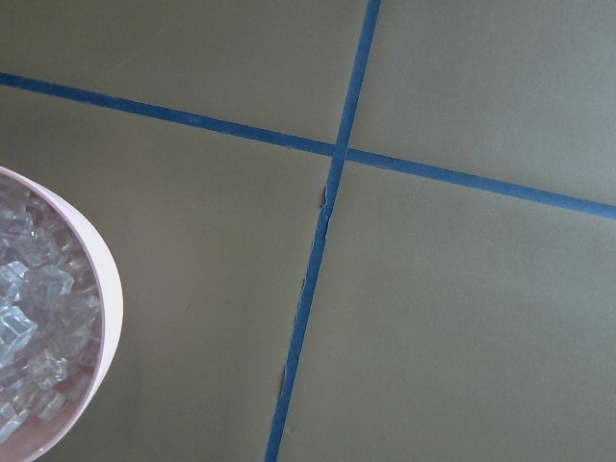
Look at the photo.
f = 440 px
How far does the pink bowl near <108, 266> lie from the point of view of this shot?
A) 303 millimetres
B) 199 millimetres
=> A
Measure the straight-line distance from the pink bowl near <108, 266> to the spot at pixel <309, 143>.
A) 395 millimetres
B) 118 millimetres
C) 264 millimetres
D) 177 millimetres
=> D
Measure the straight-line distance from the spot at pixel <446, 313> to the spot at pixel <397, 94>.
A) 84 millimetres
B) 182 millimetres
=> B
Tell me how far into the scene the spot at pixel <309, 143> sits, measured from the camera.
A) 362 millimetres
B) 101 millimetres
C) 686 millimetres
D) 191 millimetres
=> A
What's the camera depth reading for the spot at pixel <141, 329>?
A) 367 millimetres
B) 91 millimetres
C) 144 millimetres
D) 230 millimetres
=> A
Tell me the distance between the spot at pixel <597, 46> and the spot at pixel <141, 329>.
A) 953 millimetres
B) 436 millimetres
C) 200 millimetres
=> B
